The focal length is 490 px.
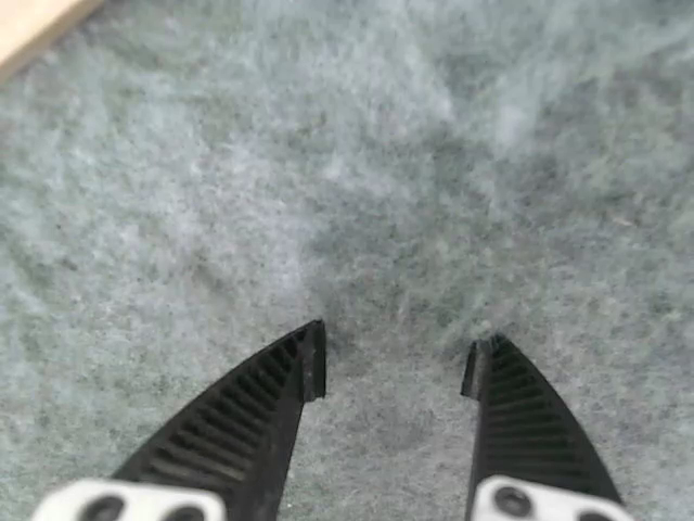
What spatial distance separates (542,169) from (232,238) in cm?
7.1

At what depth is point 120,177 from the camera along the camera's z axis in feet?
0.354

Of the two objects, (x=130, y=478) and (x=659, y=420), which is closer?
(x=130, y=478)

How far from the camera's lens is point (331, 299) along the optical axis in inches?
4.67

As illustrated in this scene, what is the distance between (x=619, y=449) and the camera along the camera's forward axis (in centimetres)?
13.5

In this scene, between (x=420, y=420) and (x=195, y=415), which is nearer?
(x=195, y=415)

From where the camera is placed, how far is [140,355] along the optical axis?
12.6 cm

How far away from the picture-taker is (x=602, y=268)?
114 mm

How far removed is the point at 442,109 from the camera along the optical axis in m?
0.101

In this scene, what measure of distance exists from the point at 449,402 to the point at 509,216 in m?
0.052

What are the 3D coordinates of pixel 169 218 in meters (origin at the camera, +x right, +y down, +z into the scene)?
(-0.043, -0.010, 0.111)

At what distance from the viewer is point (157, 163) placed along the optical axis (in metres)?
0.107

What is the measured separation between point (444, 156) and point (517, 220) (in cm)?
2.3

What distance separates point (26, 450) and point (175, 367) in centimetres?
5.5

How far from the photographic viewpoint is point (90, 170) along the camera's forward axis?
0.352ft

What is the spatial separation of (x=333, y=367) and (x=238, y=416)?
38mm

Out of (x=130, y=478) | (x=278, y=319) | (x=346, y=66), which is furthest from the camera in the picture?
(x=278, y=319)

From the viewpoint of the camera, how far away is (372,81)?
0.100 m

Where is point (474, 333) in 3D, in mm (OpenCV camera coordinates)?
(29, 18, 122)

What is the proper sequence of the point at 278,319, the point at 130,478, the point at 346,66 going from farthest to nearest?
the point at 278,319, the point at 346,66, the point at 130,478

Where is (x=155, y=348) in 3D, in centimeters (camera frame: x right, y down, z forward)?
(-5.2, 2.2, 12.5)

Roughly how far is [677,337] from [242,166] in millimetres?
112
